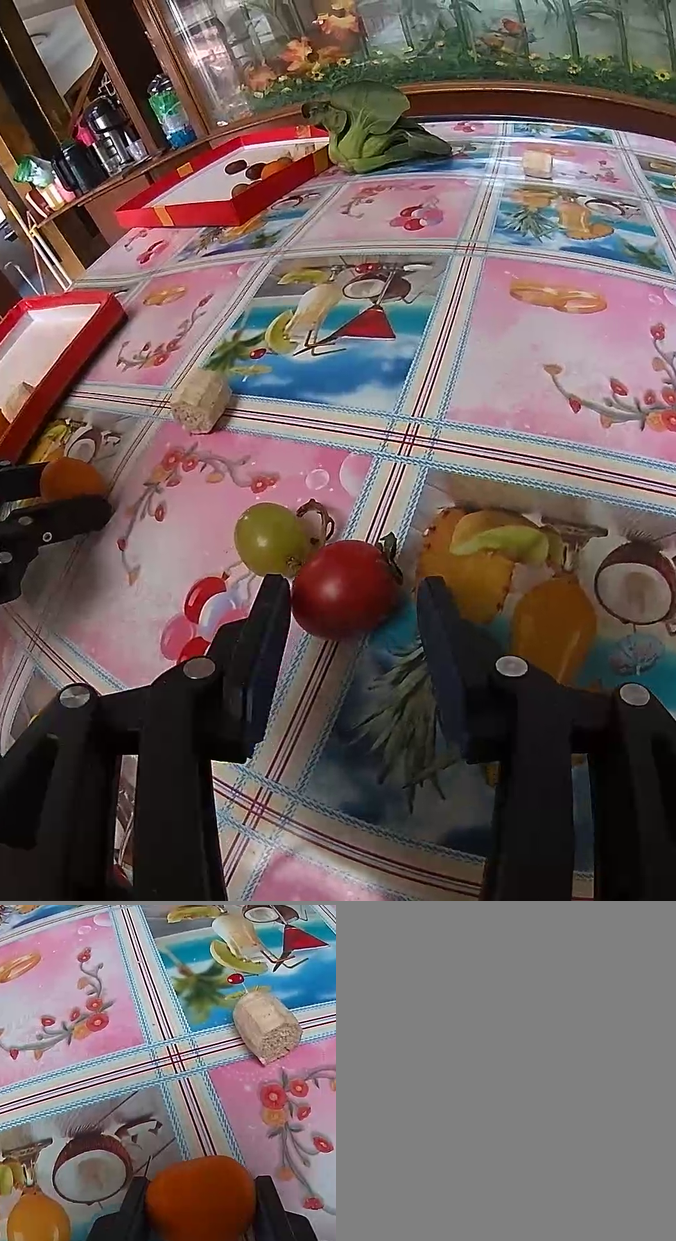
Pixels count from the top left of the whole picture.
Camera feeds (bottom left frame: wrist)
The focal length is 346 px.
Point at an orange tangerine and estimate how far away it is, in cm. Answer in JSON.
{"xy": [200, 1203], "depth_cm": 9.8}
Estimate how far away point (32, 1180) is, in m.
0.128
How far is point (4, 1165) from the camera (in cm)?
13.0
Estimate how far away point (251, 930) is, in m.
0.207
